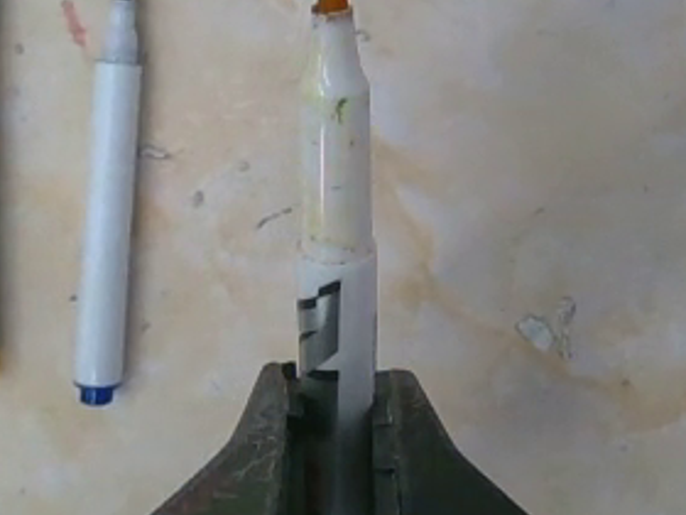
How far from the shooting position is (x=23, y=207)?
206 millimetres

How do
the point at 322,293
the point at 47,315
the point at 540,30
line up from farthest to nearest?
the point at 47,315 > the point at 540,30 > the point at 322,293

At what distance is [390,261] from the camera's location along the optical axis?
0.194m

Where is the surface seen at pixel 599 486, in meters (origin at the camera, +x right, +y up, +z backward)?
(0.053, -0.047, -0.196)

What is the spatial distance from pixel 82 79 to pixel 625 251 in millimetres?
115

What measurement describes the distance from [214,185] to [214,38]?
0.096 feet

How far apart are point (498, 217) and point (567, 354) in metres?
0.031

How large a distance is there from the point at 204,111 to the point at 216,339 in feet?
0.156

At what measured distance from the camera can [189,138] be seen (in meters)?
0.196

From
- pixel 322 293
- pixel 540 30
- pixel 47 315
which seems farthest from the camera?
pixel 47 315

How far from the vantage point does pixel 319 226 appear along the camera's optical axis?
0.373 ft

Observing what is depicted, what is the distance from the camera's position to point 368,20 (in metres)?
0.185

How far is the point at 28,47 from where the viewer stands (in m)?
0.199

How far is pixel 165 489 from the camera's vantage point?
0.701 feet

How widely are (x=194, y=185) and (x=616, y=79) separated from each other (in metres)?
0.086

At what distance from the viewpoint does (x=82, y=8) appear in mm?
195

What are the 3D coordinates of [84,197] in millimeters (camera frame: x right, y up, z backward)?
(-54, 13, -203)

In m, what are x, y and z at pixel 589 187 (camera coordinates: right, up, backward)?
(0.048, 0.014, -0.184)

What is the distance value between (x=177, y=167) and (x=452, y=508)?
0.408ft

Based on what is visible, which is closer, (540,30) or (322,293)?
(322,293)

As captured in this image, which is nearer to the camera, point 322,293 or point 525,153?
point 322,293

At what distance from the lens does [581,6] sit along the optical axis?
0.583ft
